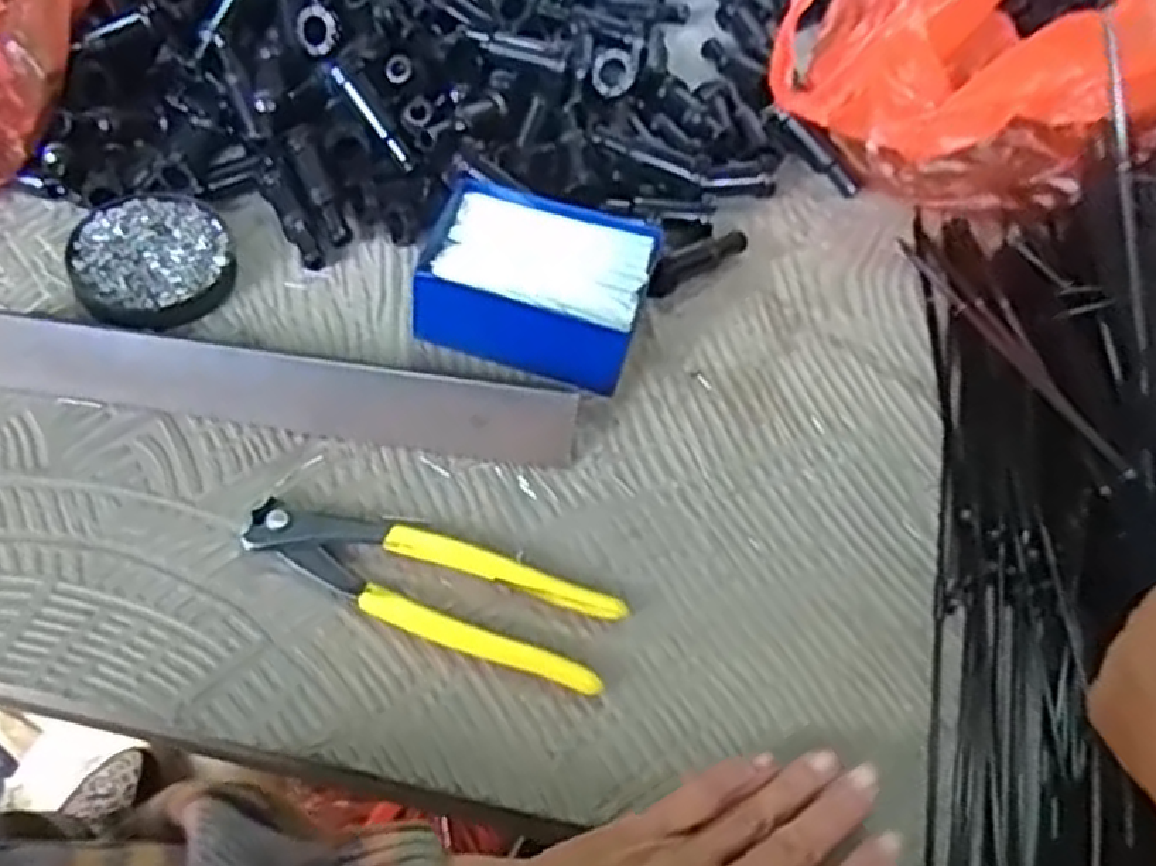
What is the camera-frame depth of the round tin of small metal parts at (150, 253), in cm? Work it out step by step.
Edges: (63, 260), (236, 260)
Real size across the view ≈ 9.0 cm
Apparent size = 236 − 63 = 173 px
Focal length ≈ 1020 px
Depth = focal length × real size ÷ apparent size = 1020 × 9.0 ÷ 173 = 53.1 cm
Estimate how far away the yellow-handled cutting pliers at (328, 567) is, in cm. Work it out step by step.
Edges: (242, 548), (595, 673)
Real size across the view ≈ 15.8 cm
Apparent size = √((595 − 242)² + (673 − 548)²) = 374 px
Depth = focal length × real size ÷ apparent size = 1020 × 15.8 ÷ 374 = 43.1 cm
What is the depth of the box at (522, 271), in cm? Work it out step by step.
Edges: (420, 250), (638, 316)
Real size across the view ≈ 11.4 cm
Apparent size = √((638 − 420)² + (316 − 250)²) = 228 px
Depth = focal length × real size ÷ apparent size = 1020 × 11.4 ÷ 228 = 51.0 cm
